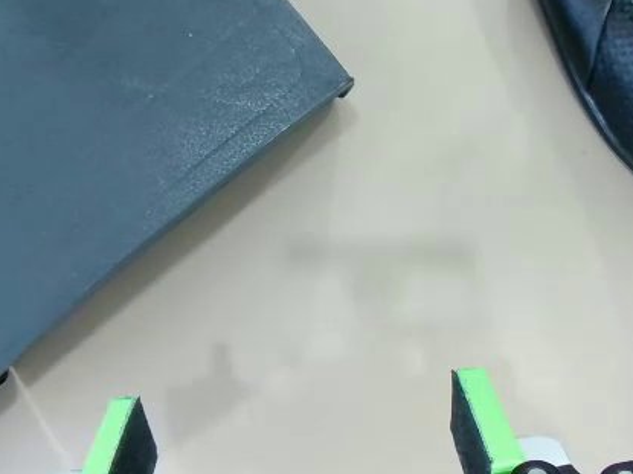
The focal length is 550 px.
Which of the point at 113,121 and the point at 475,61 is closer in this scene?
the point at 113,121

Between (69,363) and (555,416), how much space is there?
237 millimetres

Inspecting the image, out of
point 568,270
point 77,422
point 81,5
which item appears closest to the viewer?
point 81,5

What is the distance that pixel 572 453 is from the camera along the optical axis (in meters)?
0.224

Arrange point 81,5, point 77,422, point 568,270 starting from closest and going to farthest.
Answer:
point 81,5 → point 568,270 → point 77,422

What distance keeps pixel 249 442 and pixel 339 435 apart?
42 mm

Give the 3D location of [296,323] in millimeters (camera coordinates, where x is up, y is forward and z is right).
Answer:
(-39, 245, -9)

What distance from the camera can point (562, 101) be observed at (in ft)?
0.786

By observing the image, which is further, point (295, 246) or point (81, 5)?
point (295, 246)

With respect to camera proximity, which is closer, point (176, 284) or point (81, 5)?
point (81, 5)

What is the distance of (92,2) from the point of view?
0.605 ft

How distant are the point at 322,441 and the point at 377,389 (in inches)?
1.36

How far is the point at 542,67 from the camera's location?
0.795ft

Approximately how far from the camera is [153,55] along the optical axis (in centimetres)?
18.8

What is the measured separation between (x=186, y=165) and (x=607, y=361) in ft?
0.659

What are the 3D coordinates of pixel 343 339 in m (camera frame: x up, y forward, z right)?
(-0.045, 0.241, 0.012)

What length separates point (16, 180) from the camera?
0.190 metres

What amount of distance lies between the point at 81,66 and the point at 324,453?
0.192 m

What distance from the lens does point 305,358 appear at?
0.243 meters

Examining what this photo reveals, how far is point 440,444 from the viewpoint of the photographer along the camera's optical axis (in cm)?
23.2

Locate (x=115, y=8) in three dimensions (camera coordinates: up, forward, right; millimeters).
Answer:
(86, 185, -74)

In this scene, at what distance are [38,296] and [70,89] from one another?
8.0 centimetres

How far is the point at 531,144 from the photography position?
0.240 m
